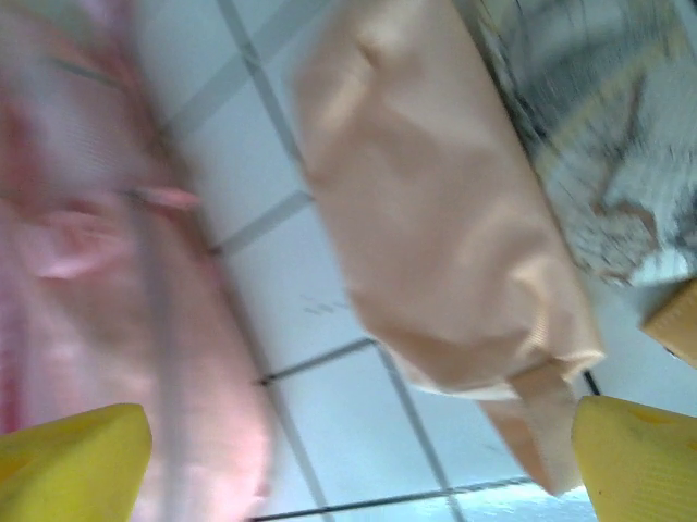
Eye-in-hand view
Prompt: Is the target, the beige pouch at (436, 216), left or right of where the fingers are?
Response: right

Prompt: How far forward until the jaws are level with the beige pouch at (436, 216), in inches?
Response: about 5.3in

